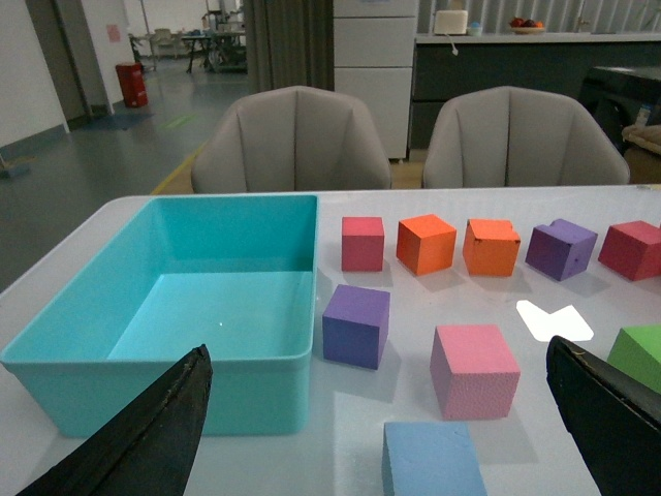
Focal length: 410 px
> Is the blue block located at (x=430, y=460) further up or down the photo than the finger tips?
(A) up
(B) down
B
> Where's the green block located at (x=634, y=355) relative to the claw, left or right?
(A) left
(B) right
B
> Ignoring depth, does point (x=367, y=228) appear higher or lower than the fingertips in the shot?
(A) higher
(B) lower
A
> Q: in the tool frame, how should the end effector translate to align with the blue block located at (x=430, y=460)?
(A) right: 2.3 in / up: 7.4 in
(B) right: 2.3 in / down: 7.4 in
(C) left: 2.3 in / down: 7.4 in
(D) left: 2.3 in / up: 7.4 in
B
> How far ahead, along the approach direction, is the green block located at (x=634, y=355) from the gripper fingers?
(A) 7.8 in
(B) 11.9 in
A
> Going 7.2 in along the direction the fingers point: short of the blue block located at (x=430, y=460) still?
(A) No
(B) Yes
A
